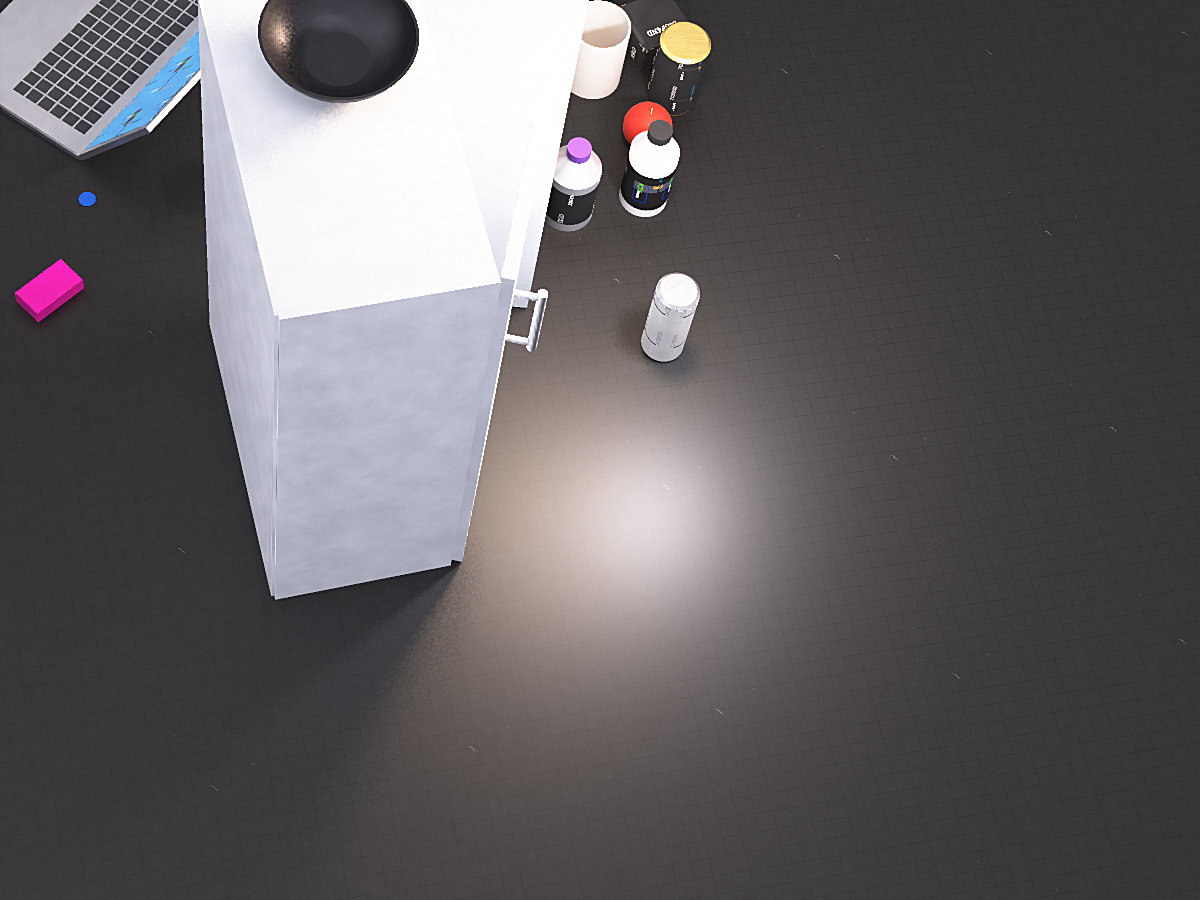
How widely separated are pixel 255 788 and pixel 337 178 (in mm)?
755

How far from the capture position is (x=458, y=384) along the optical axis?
233.9cm

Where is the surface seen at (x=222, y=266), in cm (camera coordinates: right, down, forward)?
(-40.9, -19.9, 254.5)

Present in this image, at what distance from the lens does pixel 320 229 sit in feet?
7.144

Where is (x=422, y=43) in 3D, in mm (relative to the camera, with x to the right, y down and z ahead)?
(-173, -396, 2287)

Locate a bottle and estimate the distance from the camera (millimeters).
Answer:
(649,170), 2910 millimeters

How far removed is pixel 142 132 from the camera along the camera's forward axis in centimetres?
277.6

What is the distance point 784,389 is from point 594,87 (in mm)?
480

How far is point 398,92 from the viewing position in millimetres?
2257

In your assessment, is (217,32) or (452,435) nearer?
(217,32)

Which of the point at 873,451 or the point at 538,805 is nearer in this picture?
the point at 538,805

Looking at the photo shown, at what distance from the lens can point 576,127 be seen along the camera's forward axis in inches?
120.13

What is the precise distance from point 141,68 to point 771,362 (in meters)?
0.883

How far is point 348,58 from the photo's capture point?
2.263 meters

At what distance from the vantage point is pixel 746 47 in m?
3.145

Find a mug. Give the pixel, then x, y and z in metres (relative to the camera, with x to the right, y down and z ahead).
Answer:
[601, 50], at (0.002, -0.507, 2.980)

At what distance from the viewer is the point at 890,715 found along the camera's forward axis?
2.737 m

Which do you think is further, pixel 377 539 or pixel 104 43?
pixel 104 43

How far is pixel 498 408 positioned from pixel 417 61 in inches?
26.11
